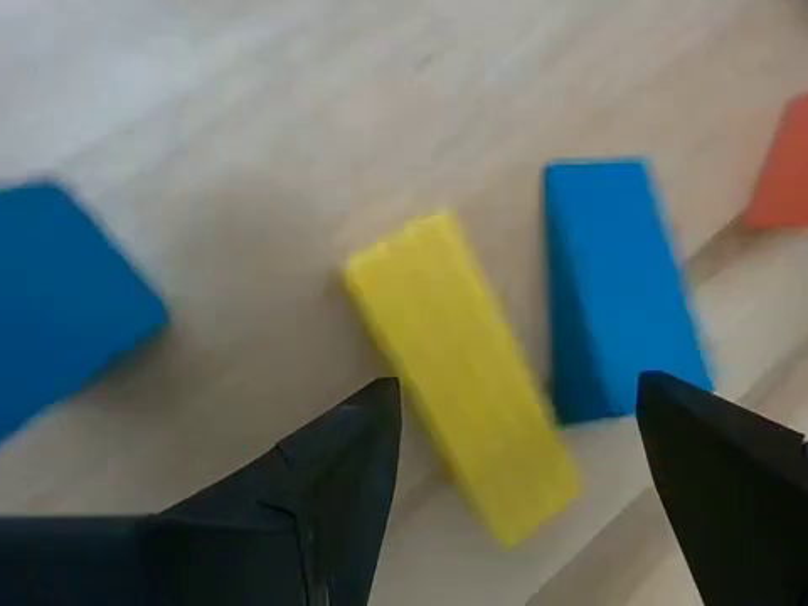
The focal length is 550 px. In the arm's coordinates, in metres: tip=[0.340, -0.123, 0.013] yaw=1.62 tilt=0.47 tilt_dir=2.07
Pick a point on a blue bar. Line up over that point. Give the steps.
Blue bar: pixel (618, 288)
Going straight down, the gripper lands at: (502, 397)
Offset right in the picture ≈ 0.029 m
Offset up in the picture ≈ 0.022 m
Picture right, in the arm's axes = (cos(yaw), sin(yaw)) = (cos(1.62), sin(1.62)) = (-0.049, 0.999)
Picture up, in the arm's axes = (-sin(yaw), cos(yaw)) = (-0.999, -0.049)
Move = offset right × picture right + offset up × picture up = 0.029 × (-0.049, 0.999) + 0.022 × (-0.999, -0.049) = (-0.023, 0.028) m
New position = tip + move = (0.340, -0.123) + (-0.023, 0.028) = (0.317, -0.095) m
Length of the move = √((-0.023)² + 0.028²) = 0.036 m
Lined up to begin with (within 0.02 m)? 0.036 ≥ 0.02, so no
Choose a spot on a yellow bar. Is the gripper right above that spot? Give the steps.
Yellow bar: pixel (462, 374)
Going straight down, the gripper lands at: (502, 397)
Offset right in the picture ≈ -0.009 m
Offset up in the picture ≈ 0.005 m
Picture right, in the arm's axes = (cos(yaw), sin(yaw)) = (cos(1.62), sin(1.62)) = (-0.049, 0.999)
Picture up, in the arm's axes = (-sin(yaw), cos(yaw)) = (-0.999, -0.049)
Move = offset right × picture right + offset up × picture up = -0.009 × (-0.049, 0.999) + 0.005 × (-0.999, -0.049) = (-0.005, -0.009) m
New position = tip + move = (0.340, -0.123) + (-0.005, -0.009) = (0.335, -0.132) m
Length of the move = √((-0.005)² + (-0.009)²) = 0.010 m
Lined up (within 0.02 m)? 0.010 < 0.02, so yes
